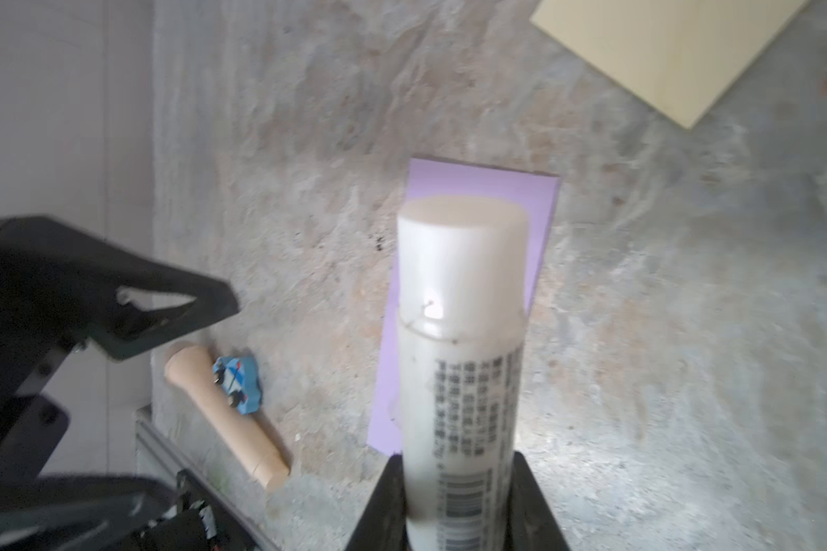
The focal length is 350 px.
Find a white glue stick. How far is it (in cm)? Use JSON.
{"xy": [463, 235], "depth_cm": 5.2}
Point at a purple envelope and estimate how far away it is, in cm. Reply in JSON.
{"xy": [435, 177], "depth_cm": 25.5}
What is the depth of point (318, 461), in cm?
34.3
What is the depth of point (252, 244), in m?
0.402
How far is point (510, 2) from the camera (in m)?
0.220
